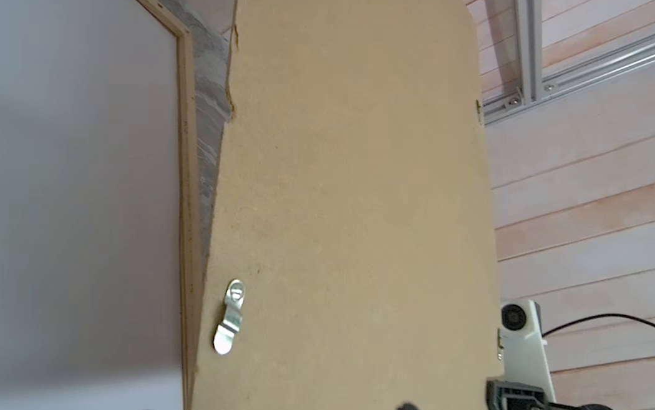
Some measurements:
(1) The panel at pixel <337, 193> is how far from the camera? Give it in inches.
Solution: About 8in.
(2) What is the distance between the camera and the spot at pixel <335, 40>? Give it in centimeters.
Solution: Estimated at 22cm.
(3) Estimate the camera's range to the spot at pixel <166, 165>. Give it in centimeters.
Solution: It's roughly 37cm from the lens.
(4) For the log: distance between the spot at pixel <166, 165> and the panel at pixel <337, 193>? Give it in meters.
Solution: About 0.24m.
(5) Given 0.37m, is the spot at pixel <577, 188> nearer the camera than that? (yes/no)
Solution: No
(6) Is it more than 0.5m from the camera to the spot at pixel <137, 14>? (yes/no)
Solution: No
